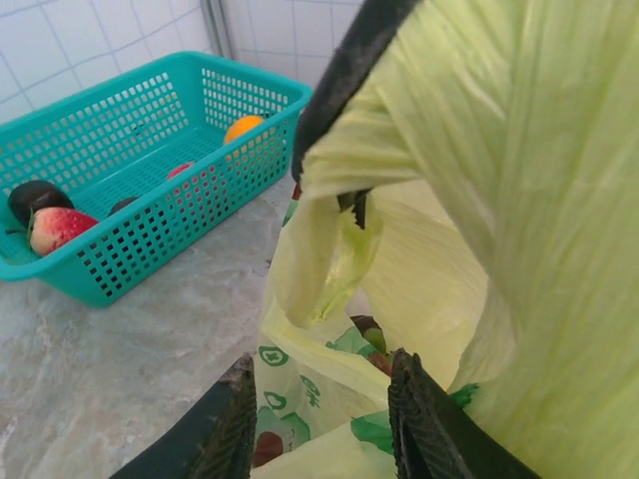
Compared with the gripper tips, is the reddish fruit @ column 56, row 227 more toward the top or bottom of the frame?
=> The reddish fruit @ column 56, row 227 is closer to the top edge than the gripper tips.
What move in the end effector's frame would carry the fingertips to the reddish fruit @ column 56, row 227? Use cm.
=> It's 26.9 centimeters left, 9.5 centimeters down and 28.6 centimeters forward in the gripper's frame.
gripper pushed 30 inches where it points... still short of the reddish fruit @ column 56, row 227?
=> no
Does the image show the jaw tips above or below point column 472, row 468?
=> The jaw tips appear above point column 472, row 468 in the image.
